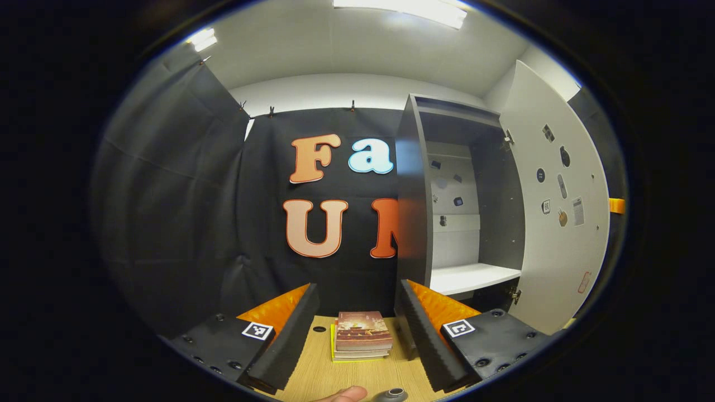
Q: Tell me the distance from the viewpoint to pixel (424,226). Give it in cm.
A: 39.5
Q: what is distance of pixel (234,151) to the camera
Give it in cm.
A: 81.7
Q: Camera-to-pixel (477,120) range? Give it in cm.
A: 45.2
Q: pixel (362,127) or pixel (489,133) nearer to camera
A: pixel (489,133)
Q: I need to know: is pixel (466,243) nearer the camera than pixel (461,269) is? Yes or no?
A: No
